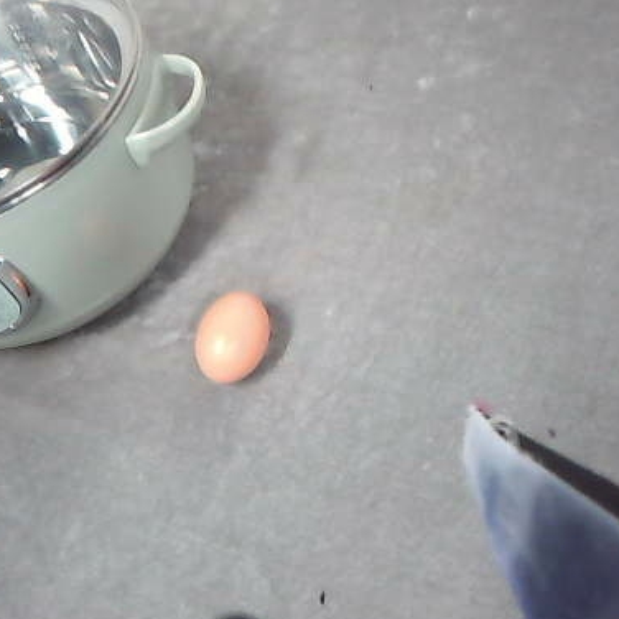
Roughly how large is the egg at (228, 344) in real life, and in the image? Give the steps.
Physical size: about 5.7 cm
Opposite edges: (211, 380), (253, 294)
Size in pixels = sqrt((253 - 211)^2 + (380 - 294)^2) = 96 px
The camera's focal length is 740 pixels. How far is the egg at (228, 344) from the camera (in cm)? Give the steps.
Distance from the camera = focal length * physical size / size in pixels = 740 * 5.7 / 96 = 43.9 cm
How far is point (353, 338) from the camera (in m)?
0.45
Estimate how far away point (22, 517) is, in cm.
43.1
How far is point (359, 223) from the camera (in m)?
0.49
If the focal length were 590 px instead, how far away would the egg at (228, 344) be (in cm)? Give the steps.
Distance from the camera = focal length * physical size / size in pixels = 590 * 5.7 / 96 = 35.0 cm
